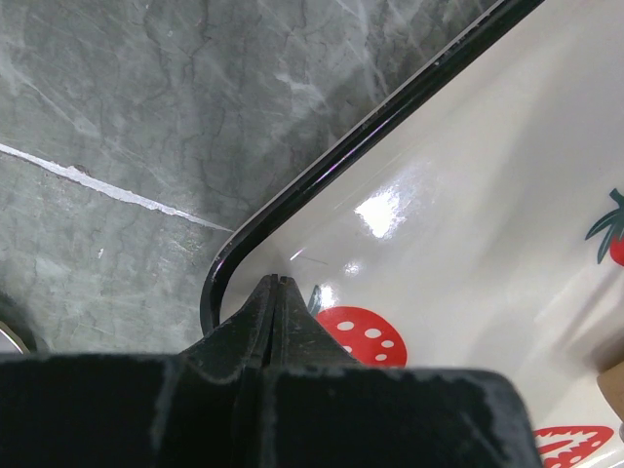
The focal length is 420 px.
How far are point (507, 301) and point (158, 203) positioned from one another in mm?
138

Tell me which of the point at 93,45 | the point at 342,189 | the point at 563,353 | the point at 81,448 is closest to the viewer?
the point at 81,448

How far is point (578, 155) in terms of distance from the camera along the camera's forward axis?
5.65 inches

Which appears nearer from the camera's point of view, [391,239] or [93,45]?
[93,45]

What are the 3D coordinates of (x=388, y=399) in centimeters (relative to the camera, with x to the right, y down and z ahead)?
(0.6, 1.3, 3.2)

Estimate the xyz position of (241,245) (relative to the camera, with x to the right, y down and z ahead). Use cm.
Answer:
(-2.3, 0.4, 13.7)

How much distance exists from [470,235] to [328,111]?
6.9 centimetres

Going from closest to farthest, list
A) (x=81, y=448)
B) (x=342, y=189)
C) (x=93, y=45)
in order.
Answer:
(x=81, y=448) < (x=93, y=45) < (x=342, y=189)

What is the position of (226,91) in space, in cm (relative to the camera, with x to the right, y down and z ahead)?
(-2.5, -4.2, 12.3)

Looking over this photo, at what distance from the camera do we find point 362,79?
4.96 inches

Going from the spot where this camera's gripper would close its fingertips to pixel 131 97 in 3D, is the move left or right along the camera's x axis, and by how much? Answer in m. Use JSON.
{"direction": "left", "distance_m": 0.041}

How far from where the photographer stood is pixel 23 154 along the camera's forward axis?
0.12 metres

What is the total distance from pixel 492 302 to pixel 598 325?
2.08 inches

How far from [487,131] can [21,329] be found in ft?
0.59

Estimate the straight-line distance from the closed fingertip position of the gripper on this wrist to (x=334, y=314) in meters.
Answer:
0.03

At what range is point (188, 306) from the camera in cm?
15.7

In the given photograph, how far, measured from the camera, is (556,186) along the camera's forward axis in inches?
5.83

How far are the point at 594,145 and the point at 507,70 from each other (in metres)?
0.04

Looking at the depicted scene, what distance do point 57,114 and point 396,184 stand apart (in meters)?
0.11

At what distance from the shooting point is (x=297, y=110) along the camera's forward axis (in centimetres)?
12.8

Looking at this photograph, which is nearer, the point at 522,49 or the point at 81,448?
the point at 81,448

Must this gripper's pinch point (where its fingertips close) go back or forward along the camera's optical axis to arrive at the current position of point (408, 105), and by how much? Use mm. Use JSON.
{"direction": "back", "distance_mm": 26}

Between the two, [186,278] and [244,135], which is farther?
[186,278]

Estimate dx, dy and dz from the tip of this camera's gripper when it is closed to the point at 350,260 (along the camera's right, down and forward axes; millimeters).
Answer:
(25, -9, 3)

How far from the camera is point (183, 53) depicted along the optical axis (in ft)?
0.38

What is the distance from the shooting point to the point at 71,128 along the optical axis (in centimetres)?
12.3

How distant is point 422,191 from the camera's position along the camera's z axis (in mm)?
142
